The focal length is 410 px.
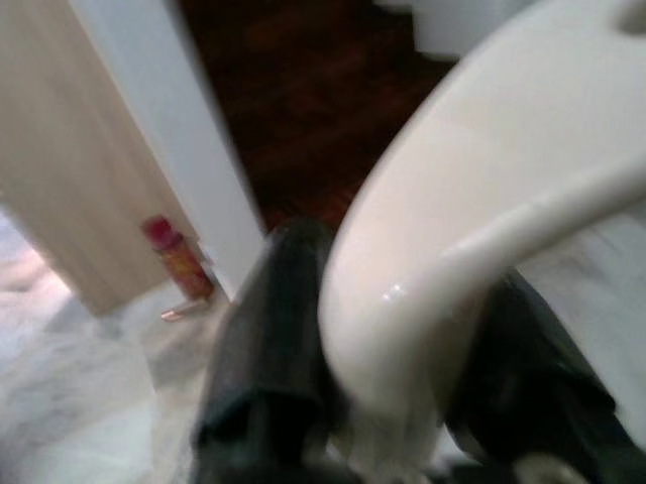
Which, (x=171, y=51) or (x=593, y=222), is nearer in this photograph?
(x=593, y=222)

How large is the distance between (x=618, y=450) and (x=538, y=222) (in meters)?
0.040

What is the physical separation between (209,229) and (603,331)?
87.6cm

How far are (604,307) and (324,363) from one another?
1.033m

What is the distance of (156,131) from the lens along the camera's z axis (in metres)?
0.849

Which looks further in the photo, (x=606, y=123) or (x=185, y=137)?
(x=185, y=137)

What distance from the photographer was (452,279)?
6.3 cm

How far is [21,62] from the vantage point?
0.954 m

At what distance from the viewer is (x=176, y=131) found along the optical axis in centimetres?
86.1

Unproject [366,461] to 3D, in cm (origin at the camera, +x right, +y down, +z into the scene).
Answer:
(0.7, 3.7, 6.7)

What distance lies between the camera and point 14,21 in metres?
0.919

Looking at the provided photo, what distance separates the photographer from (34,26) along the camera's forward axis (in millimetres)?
937

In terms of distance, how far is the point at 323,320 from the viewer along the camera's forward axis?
2.42 inches

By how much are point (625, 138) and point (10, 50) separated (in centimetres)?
123.5

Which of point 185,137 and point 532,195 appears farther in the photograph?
point 185,137

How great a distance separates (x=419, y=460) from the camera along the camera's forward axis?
7.1 centimetres

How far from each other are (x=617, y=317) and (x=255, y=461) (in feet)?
3.355

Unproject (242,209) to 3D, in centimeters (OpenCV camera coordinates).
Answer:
(-19.7, -6.3, 96.7)

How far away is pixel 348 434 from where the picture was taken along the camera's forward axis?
0.208 ft

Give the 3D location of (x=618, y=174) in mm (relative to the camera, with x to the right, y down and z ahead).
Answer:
(40, -8, 56)

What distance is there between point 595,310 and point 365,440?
3.324ft
